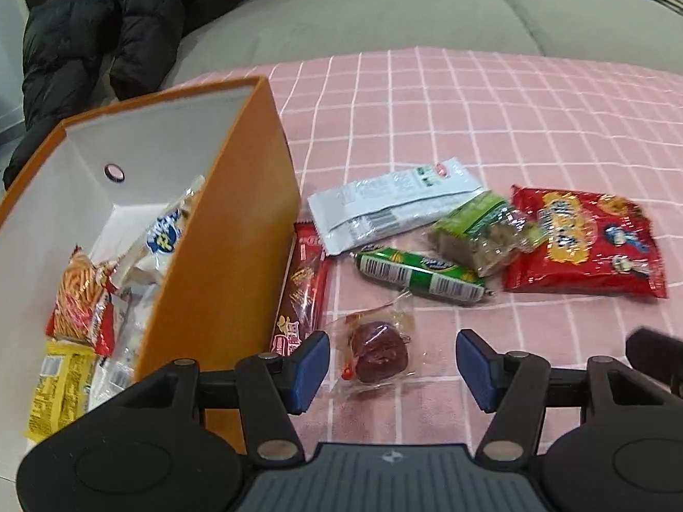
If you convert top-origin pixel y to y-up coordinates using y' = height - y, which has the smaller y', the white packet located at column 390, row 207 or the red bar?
The red bar
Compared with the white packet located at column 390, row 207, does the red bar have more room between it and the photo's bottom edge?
No
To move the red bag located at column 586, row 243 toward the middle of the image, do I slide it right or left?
Left
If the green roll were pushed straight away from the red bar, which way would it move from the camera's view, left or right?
Right
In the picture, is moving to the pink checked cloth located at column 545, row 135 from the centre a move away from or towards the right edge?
Towards
